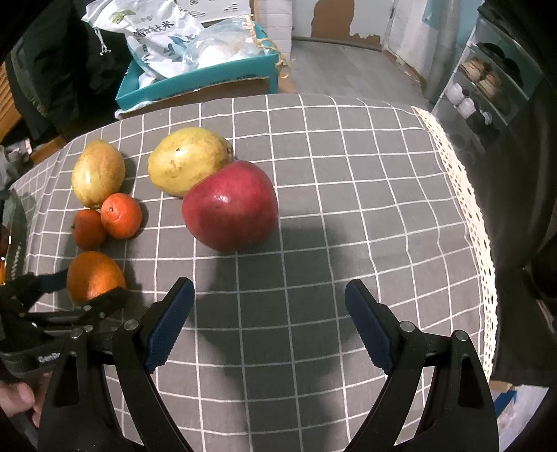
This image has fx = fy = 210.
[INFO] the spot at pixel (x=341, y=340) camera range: 6.0 inches
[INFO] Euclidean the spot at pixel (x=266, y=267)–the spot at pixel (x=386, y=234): 4.6 inches
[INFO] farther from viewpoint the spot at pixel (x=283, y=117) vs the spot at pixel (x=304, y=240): the spot at pixel (x=283, y=117)
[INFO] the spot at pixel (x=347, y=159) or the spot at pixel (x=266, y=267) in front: the spot at pixel (x=266, y=267)
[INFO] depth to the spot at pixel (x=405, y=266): 6.6 inches
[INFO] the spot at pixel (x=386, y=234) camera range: 7.2 inches
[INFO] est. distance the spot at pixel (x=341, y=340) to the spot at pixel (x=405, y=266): 3.5 inches
